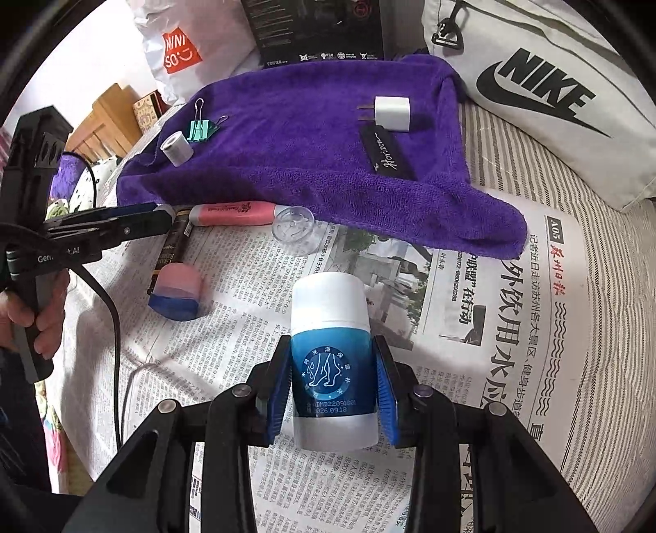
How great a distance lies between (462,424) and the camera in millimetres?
63

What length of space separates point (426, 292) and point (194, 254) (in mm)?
163

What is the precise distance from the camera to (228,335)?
13.9cm

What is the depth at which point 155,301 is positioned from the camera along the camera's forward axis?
0.134m

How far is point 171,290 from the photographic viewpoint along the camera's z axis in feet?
0.451

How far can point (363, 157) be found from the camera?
0.571 feet

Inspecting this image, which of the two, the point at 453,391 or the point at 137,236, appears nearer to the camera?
the point at 453,391

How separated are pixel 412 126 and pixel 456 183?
113 millimetres

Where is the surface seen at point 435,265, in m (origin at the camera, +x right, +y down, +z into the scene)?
(0.058, -0.008, 0.136)

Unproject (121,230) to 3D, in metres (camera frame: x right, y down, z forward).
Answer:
(-0.147, -0.034, 0.126)

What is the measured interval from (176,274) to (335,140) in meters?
0.161

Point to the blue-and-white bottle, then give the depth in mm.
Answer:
(332, 365), 90 mm

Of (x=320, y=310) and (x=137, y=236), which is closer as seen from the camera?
(x=320, y=310)

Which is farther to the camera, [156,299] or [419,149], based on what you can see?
[419,149]

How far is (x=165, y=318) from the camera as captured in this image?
0.150 meters

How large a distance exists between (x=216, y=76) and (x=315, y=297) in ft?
1.456

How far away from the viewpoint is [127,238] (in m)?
0.133

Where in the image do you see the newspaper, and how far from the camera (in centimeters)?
(513, 328), 11.1 centimeters

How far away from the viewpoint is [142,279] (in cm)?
17.1
